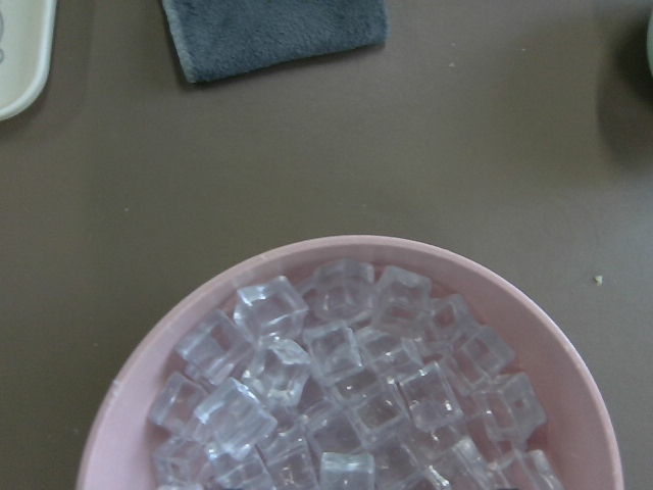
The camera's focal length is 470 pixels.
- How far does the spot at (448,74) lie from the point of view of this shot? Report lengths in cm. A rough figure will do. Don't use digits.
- twenty-nine centimetres
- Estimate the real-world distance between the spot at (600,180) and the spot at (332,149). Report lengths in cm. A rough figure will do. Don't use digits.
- seventeen centimetres
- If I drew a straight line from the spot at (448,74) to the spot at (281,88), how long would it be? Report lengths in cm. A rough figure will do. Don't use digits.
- ten centimetres
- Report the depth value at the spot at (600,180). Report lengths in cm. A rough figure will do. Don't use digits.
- twenty-nine centimetres
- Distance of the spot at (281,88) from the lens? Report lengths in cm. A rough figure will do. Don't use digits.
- twenty-eight centimetres
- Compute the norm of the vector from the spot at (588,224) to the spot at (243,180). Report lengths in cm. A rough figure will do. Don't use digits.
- twenty-one centimetres
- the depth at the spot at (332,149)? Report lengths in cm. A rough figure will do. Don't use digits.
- twenty-eight centimetres
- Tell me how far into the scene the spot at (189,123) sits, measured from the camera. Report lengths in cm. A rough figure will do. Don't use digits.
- twenty-seven centimetres
